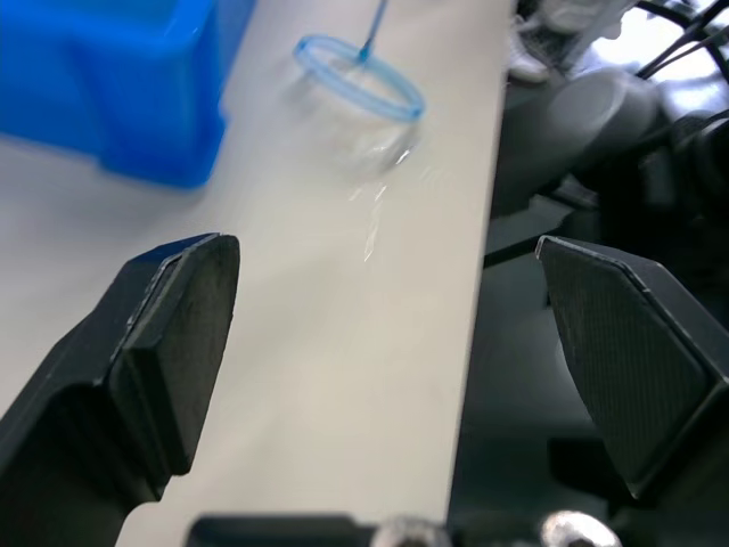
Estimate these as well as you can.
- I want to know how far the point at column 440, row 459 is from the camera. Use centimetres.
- 17.2 centimetres
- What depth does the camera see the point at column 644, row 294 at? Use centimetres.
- 6.7 centimetres
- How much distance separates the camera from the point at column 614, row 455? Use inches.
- 2.9 inches
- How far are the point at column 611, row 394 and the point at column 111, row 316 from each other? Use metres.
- 0.079 metres
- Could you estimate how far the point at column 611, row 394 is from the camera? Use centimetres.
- 7.3 centimetres
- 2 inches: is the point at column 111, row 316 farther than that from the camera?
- Yes
